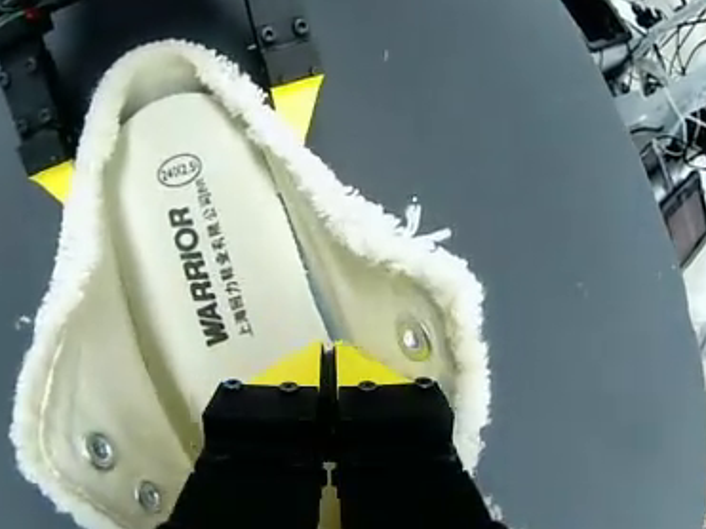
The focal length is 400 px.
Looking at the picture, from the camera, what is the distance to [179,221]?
13.4cm

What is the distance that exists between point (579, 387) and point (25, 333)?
28.0 centimetres

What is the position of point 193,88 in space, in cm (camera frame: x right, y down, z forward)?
(-6.0, -6.5, 13.2)

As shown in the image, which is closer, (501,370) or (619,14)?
(501,370)

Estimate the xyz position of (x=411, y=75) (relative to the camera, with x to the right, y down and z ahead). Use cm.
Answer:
(3.0, -9.1, 17.9)

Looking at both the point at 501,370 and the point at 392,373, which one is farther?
the point at 501,370

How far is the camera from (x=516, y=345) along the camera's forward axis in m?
0.184

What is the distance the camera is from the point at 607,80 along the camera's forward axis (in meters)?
0.893

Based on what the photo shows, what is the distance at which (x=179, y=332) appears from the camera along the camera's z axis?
132 mm

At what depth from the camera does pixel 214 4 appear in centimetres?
16.1

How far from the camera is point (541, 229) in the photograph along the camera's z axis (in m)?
0.189

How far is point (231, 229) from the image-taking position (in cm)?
13.7

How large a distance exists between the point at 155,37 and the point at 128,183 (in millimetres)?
86

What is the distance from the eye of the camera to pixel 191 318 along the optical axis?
133mm

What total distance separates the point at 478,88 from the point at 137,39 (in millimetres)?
176

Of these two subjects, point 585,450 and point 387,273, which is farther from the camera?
point 585,450

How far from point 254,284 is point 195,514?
0.308 ft

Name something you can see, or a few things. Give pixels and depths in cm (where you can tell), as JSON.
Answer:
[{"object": "insole", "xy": [204, 269], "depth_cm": 13.5}, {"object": "fleece-lined shoe", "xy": [423, 305]}, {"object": "tongue", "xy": [328, 524]}]
